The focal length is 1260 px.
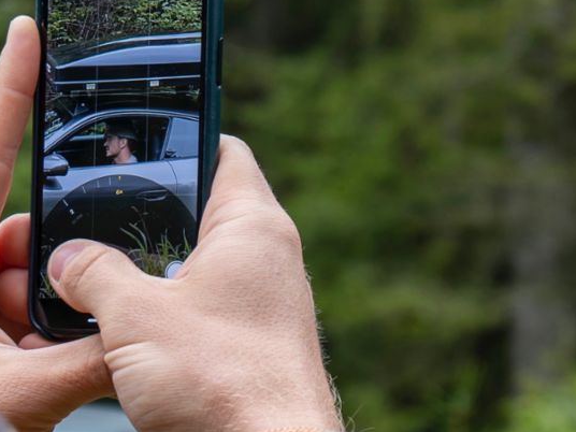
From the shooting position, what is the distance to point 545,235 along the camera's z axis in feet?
44.7

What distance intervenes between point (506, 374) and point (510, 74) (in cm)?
413

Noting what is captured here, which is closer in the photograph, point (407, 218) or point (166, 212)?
point (166, 212)

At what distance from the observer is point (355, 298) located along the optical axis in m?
13.7

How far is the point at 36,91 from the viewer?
1.61 m

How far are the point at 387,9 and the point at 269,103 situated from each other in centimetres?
178

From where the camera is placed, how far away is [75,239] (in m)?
1.56

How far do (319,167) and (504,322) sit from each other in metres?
2.83

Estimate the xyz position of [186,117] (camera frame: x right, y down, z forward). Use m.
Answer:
(-0.13, -0.12, 1.56)

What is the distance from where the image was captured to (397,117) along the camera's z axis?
1370 cm

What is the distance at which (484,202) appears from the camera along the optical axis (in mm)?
13716

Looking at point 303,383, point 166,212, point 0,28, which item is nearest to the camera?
point 303,383

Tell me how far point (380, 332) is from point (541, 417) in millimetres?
7240

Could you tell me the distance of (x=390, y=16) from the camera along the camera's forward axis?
47.7ft

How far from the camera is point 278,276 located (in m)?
1.32

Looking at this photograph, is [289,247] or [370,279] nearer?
[289,247]

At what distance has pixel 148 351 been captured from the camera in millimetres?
1274

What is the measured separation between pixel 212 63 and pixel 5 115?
0.27 meters

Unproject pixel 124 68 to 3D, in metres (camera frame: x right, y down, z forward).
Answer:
(-0.21, -0.19, 1.60)

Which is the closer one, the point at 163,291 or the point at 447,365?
the point at 163,291

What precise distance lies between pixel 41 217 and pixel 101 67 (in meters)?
0.21

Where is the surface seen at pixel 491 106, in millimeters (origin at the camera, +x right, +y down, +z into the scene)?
(2145, -1148, 13281)

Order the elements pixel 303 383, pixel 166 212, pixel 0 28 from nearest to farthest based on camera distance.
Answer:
pixel 303 383
pixel 166 212
pixel 0 28
